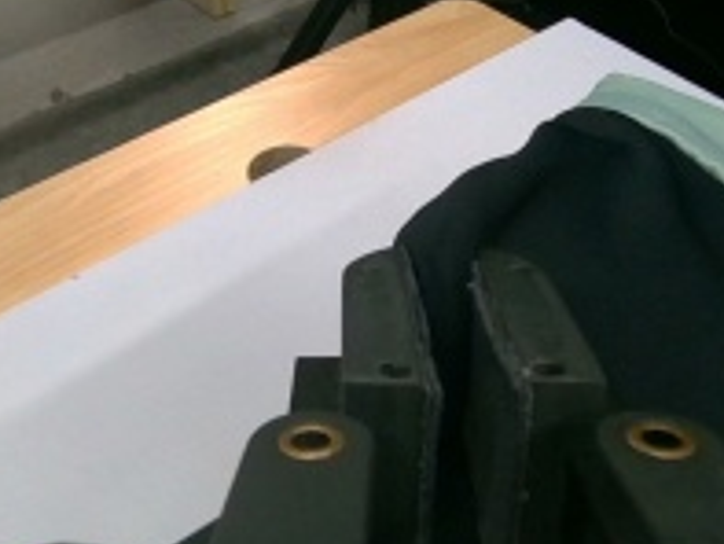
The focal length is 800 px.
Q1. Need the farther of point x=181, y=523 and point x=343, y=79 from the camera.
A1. point x=343, y=79

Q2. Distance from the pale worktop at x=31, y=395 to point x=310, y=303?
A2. 5.2 inches

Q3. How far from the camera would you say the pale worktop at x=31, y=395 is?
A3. 13.5 inches

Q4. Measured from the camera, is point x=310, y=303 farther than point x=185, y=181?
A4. no

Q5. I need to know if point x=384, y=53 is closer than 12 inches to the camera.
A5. no

